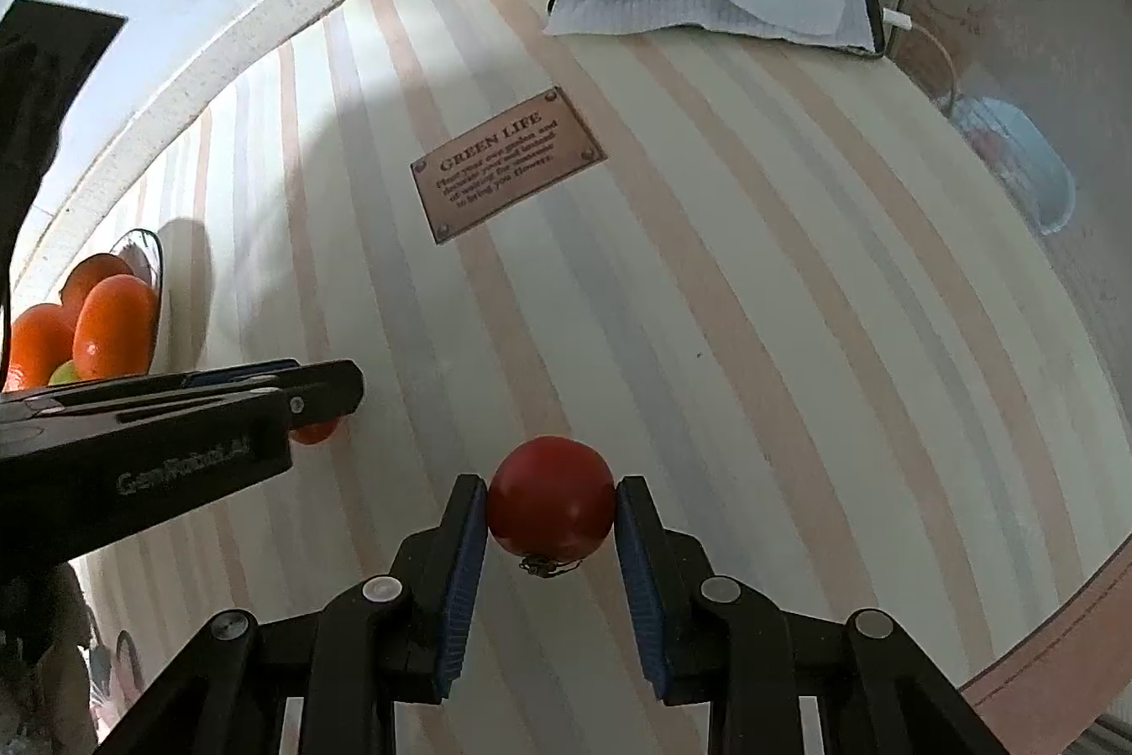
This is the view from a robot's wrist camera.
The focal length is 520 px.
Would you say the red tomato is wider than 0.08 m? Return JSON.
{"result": false}
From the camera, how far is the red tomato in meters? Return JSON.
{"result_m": 0.109}
